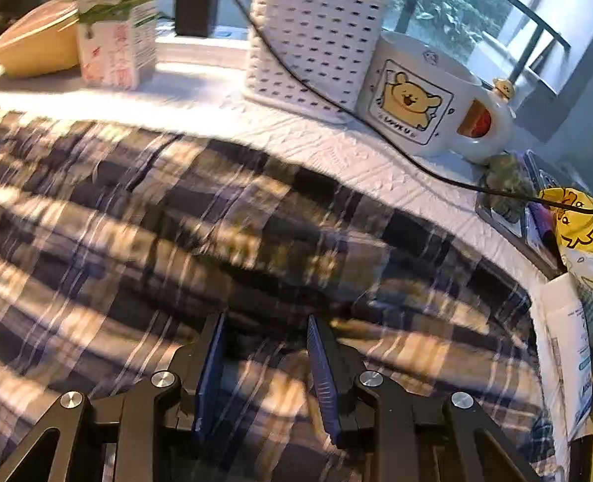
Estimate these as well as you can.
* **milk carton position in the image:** (119, 31)
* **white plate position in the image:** Not in view
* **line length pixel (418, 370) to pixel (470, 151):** 22 centimetres
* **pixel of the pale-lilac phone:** Pale-lilac phone not found
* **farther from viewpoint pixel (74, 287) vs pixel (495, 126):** Pixel (495, 126)
